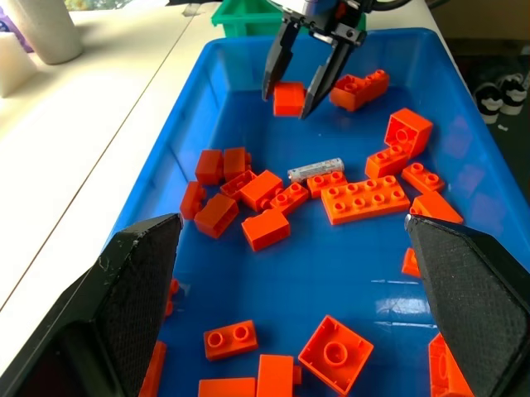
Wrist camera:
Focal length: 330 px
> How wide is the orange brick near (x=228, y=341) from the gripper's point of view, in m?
Approximately 0.016 meters.
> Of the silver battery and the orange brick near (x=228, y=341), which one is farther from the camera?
The silver battery.
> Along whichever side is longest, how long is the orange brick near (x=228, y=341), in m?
Approximately 0.029 meters.
